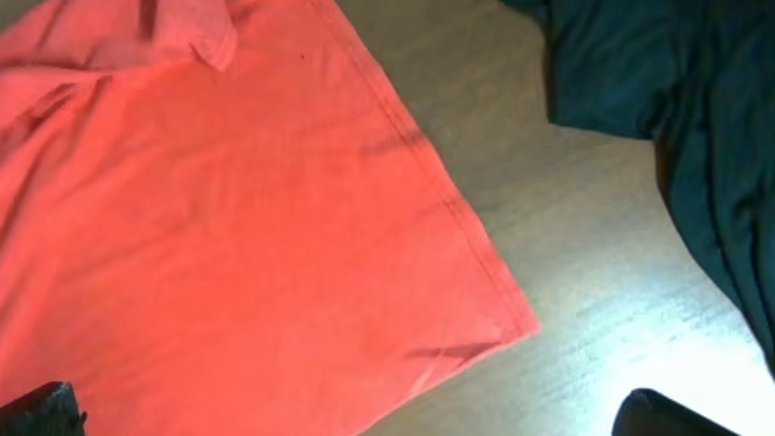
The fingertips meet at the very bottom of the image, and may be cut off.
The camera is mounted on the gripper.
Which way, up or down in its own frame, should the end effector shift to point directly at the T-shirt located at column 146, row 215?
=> Down
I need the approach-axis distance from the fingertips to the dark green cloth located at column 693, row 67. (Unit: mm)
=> 354 millimeters
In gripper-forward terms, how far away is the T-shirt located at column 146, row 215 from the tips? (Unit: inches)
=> 12.5 inches
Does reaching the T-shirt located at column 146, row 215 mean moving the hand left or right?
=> Left
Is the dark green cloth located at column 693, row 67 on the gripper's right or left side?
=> Right
